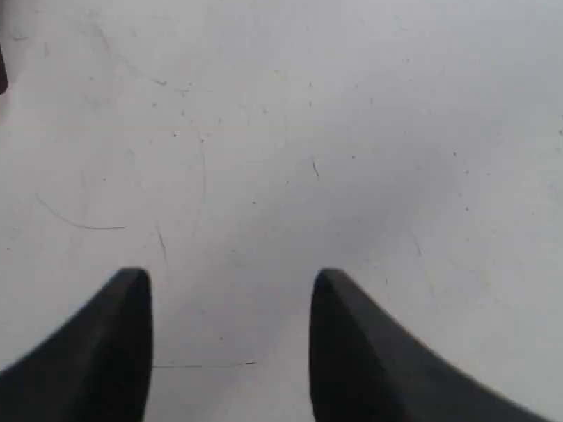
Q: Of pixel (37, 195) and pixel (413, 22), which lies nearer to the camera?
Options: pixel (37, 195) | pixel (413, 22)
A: pixel (413, 22)
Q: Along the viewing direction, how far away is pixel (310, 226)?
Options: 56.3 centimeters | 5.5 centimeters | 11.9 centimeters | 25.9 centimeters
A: 25.9 centimeters
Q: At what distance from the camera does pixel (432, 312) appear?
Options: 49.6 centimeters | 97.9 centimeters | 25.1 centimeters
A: 25.1 centimeters
